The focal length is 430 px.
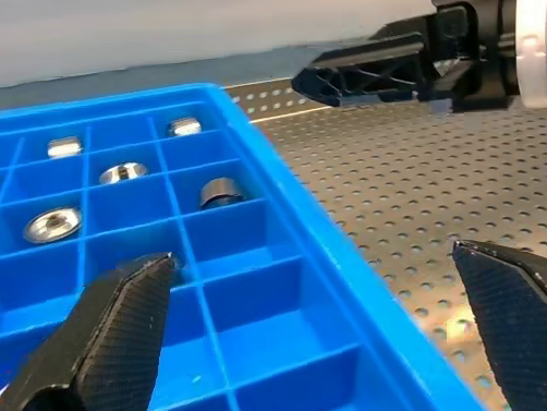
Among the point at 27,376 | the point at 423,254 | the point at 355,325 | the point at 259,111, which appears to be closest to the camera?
the point at 27,376

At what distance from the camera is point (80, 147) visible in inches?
12.90

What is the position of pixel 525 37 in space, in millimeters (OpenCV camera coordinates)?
(96, -64, 160)

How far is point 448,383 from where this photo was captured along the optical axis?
0.125 m

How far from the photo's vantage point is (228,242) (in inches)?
9.77

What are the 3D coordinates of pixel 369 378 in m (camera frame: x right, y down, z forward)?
(0.035, 0.062, 0.153)

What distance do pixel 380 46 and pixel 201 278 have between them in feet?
0.494

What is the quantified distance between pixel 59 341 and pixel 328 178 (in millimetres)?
294

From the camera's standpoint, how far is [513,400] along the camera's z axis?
0.081m

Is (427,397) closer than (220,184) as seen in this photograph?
Yes

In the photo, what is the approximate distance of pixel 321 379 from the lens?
6.25 inches

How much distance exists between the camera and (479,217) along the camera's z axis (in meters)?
0.305

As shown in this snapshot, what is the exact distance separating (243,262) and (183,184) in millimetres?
66

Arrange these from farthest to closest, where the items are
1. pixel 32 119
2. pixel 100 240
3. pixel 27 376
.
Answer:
pixel 32 119
pixel 100 240
pixel 27 376

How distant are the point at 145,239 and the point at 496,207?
0.817 feet

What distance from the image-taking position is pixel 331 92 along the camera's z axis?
217 mm

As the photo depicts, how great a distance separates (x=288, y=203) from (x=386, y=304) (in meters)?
0.074

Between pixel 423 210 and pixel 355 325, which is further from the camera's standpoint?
pixel 423 210

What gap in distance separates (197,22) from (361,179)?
37.0 cm

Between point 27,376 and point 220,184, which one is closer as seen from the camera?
point 27,376

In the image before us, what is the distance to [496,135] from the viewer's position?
414 mm

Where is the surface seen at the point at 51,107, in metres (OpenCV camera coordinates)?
(-0.173, -0.077, 0.332)

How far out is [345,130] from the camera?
43.1 centimetres
